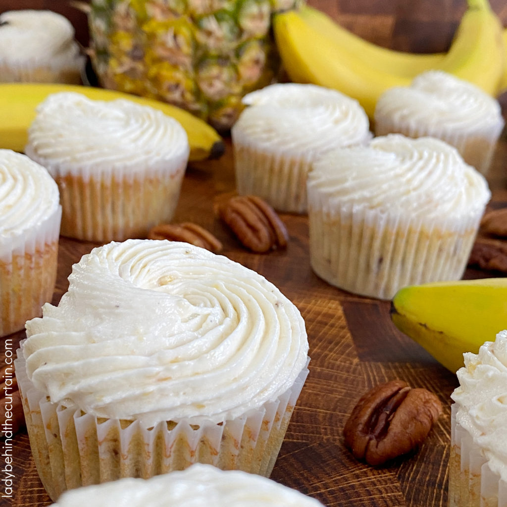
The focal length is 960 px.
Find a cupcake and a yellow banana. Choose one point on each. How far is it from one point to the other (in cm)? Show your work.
Cupcake: pixel (159, 367), depth ≈ 21.8 cm
Yellow banana: pixel (370, 48), depth ≈ 48.6 cm
Difference across the image ≈ 15.2 cm
Depth difference = 48.6 - 21.8 = 26.8 cm
Straight-line distance = √(difference across the image² + depth difference²) = √(15.2² + 26.8²) = 30.8 cm
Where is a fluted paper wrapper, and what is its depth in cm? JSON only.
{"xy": [140, 446], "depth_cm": 22.3}
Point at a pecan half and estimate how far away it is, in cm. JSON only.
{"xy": [389, 422], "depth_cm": 25.5}
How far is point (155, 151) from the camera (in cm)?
34.5
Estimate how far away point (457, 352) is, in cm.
27.3
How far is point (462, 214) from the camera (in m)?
0.320
